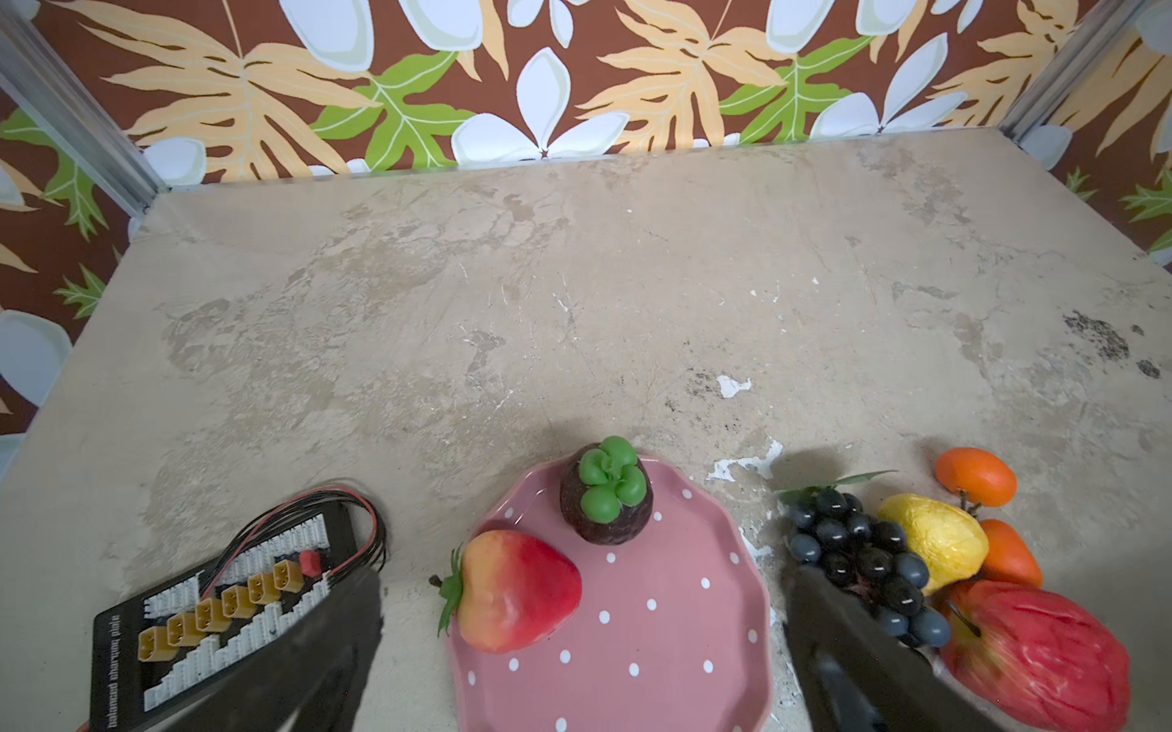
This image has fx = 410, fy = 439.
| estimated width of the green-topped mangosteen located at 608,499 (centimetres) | 5.7 |
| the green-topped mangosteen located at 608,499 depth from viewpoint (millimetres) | 240 |
